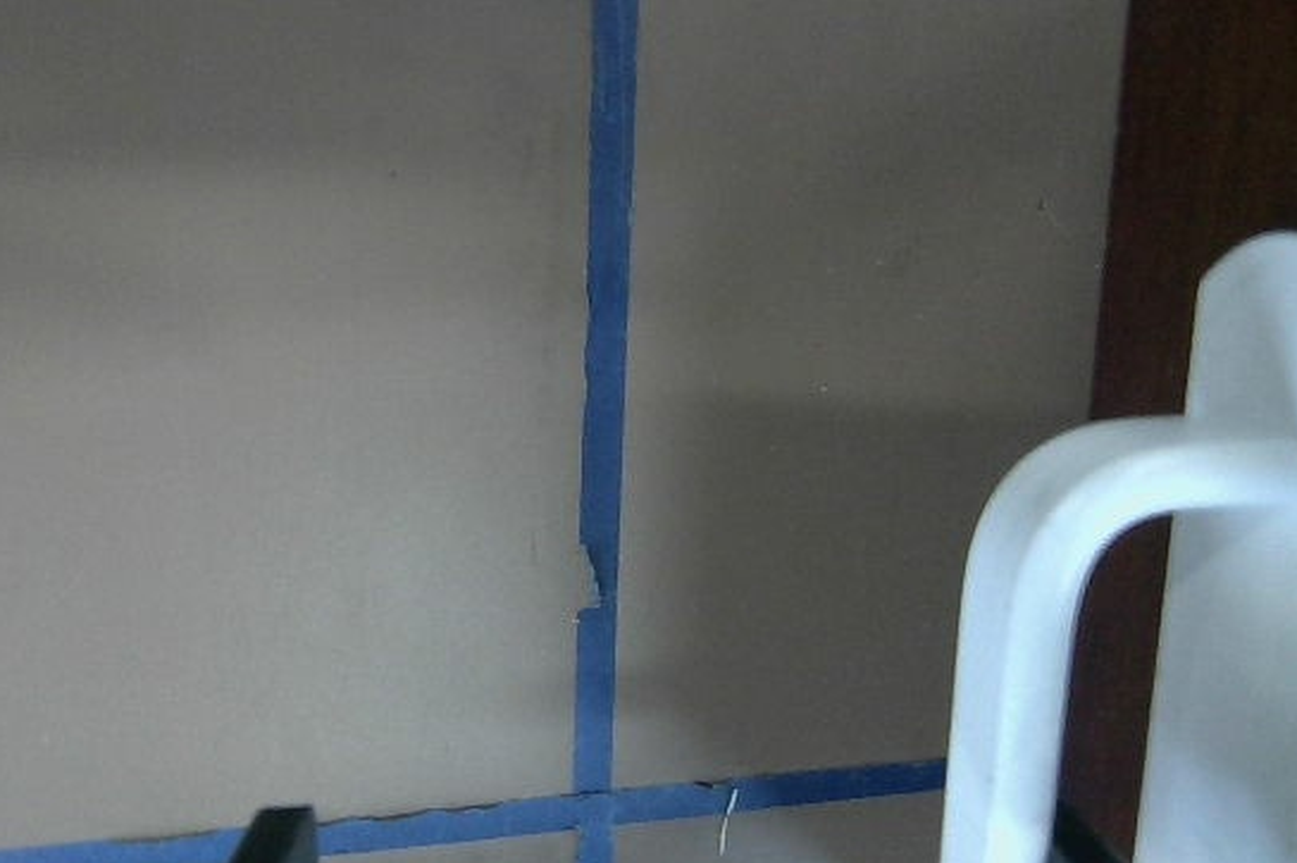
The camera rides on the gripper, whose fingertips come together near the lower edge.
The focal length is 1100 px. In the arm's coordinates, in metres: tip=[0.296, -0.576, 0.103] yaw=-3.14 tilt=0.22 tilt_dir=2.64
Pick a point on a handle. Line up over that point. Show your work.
Handle: at (1038, 635)
Where the gripper would land: (530, 578)
Offset right in the image ~ 0.049 m
Offset up in the image ~ 0.032 m (measured parallel to the ground, though from here the point appears below the landing spot)
Image right, in the arm's axes = (cos(yaw), sin(yaw)) = (cos(-3.14), sin(-3.14)) = (-1.000, -0.002)
Image up, in the arm's axes = (-sin(yaw), cos(yaw)) = (0.002, -1.000)
Move = offset right * image right + offset up * image up = 0.049 * (-1.000, -0.002) + 0.032 * (0.002, -1.000) = (-0.049, -0.032) m
Goal = tip + move = (0.296, -0.576) + (-0.049, -0.032) = (0.247, -0.608) m
Distance to move = sqrt((-0.049)**2 + (-0.032)**2) = 0.059 m
Lined up to begin with (within 0.02 m)? 0.059 >= 0.02, so no
